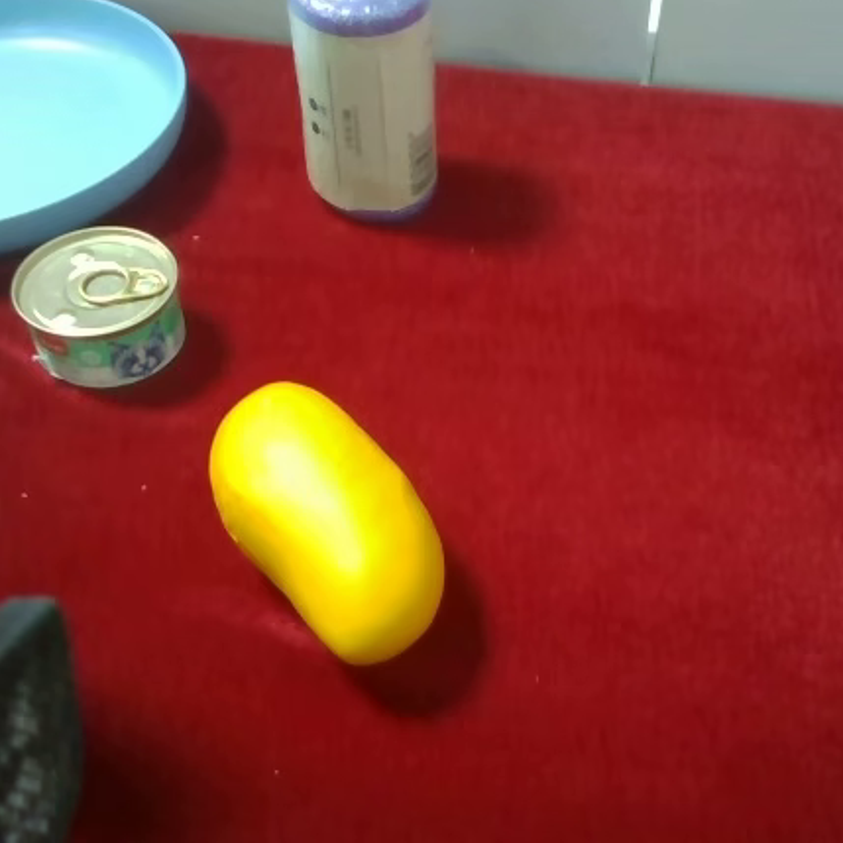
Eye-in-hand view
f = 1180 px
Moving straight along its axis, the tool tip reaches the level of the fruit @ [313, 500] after 25.5cm.
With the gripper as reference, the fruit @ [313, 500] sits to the left.
